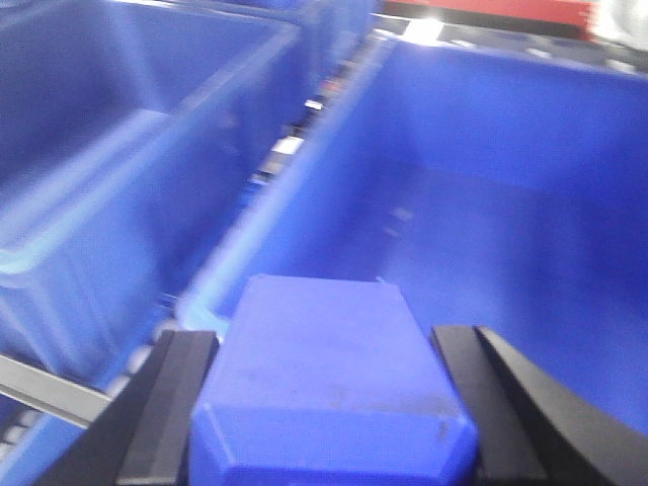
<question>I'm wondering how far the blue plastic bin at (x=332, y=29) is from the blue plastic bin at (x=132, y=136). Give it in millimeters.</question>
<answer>372mm</answer>
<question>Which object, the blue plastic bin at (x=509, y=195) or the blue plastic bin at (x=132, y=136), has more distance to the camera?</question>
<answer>the blue plastic bin at (x=132, y=136)</answer>
